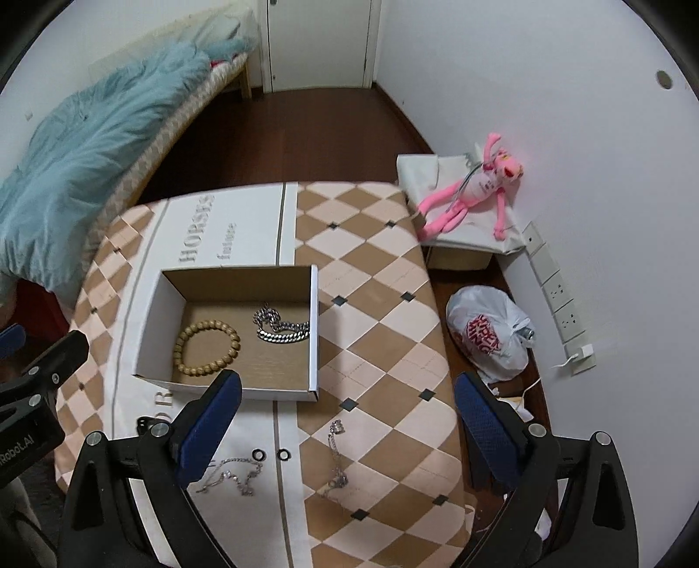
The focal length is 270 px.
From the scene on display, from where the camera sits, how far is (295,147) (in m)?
1.249

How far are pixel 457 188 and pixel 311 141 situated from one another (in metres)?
0.907

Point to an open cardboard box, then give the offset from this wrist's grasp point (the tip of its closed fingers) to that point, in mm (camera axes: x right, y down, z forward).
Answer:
(149, 326), offset (-203, -8, 90)

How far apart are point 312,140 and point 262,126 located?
412 mm

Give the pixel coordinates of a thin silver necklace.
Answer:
(232, 476)

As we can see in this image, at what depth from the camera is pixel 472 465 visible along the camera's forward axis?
0.576m

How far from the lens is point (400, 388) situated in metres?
0.270

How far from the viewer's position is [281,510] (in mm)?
200

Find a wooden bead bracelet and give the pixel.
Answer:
[206, 348]

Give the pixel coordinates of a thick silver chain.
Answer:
[280,328]

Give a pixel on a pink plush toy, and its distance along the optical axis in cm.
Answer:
(472,192), 72.2 cm

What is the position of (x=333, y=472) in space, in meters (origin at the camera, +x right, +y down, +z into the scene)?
(-0.014, 0.172, 0.224)

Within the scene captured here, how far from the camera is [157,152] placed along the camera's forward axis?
56.3cm

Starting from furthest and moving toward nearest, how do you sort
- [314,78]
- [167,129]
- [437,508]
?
[314,78] → [167,129] → [437,508]

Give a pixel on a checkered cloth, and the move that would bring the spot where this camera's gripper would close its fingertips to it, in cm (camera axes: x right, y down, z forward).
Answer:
(376, 306), offset (3.3, -2.6, 18.7)

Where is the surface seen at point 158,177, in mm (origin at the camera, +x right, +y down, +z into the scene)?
(-1060, -678, 1126)

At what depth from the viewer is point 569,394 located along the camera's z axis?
0.507m

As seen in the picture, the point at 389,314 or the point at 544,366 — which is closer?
the point at 389,314

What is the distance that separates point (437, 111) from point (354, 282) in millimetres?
1170

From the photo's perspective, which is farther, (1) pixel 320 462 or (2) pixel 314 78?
(2) pixel 314 78

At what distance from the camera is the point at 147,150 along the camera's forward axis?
1.713 feet

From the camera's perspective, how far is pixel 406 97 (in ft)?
4.242

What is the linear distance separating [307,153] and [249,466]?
4.463ft
